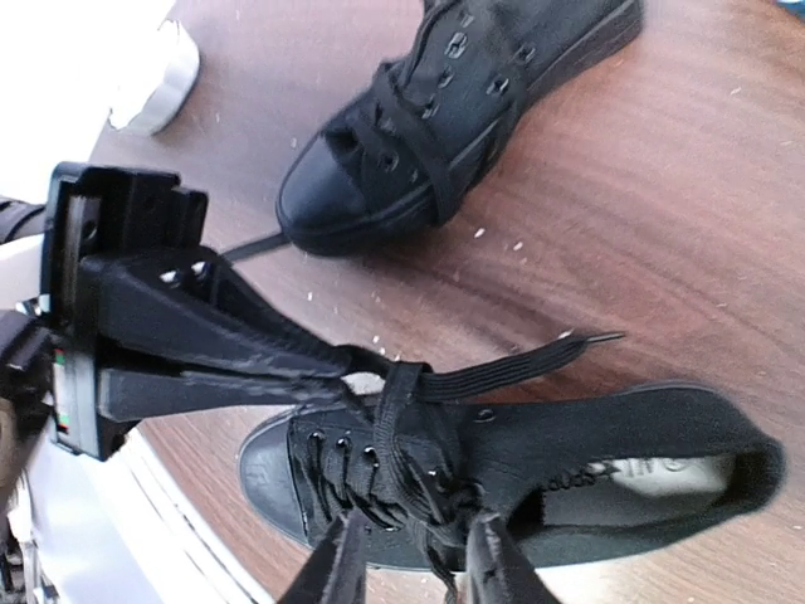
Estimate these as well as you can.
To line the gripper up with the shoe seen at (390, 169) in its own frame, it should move 0.010m left and 0.065m up.
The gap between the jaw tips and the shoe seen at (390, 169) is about 0.152m.
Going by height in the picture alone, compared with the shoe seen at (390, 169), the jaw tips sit lower.
